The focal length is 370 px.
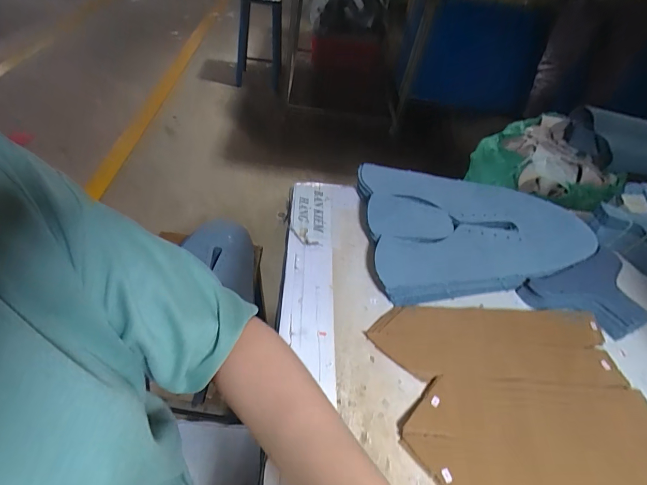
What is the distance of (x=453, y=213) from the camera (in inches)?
20.13

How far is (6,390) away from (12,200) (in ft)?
0.275

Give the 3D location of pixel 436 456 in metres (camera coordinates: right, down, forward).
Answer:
(0.092, 0.177, 0.321)

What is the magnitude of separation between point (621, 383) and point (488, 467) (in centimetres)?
17.8

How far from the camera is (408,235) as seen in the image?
1.566ft

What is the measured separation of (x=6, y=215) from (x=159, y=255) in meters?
0.106

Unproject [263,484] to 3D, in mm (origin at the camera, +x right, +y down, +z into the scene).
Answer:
(-48, 188, 287)

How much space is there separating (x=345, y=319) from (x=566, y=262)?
0.911 feet

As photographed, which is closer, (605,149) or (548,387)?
(548,387)

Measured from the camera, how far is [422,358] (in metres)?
0.379

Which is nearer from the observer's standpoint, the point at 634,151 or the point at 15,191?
the point at 15,191

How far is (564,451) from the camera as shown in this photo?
345 mm

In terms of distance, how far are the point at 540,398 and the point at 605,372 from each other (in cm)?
8.7

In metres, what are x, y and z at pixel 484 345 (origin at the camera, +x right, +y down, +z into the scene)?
(0.158, 0.103, 0.395)

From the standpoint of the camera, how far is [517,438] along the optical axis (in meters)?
0.345

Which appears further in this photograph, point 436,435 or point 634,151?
point 634,151

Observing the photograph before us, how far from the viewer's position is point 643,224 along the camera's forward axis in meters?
0.525

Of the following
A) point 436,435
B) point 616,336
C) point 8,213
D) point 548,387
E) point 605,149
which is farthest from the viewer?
point 605,149

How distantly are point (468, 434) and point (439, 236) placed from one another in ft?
0.736

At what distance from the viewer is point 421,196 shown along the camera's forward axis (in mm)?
530

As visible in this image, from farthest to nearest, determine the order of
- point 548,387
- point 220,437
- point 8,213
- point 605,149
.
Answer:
point 605,149, point 220,437, point 548,387, point 8,213

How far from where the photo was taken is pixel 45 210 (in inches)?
6.82

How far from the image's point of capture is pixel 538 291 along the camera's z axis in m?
0.458
